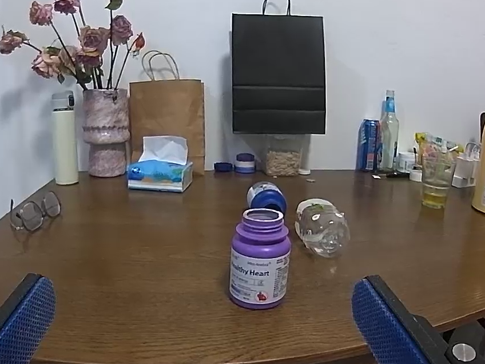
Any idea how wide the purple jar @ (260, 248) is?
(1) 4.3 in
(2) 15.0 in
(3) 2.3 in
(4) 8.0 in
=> 3
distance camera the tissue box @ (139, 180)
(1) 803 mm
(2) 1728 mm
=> 1
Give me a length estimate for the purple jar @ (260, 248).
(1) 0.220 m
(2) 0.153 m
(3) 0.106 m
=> 3
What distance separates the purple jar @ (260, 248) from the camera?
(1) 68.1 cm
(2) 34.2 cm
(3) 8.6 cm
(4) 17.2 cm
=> 2
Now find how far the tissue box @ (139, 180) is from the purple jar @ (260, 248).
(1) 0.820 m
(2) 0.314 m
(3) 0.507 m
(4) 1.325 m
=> 3
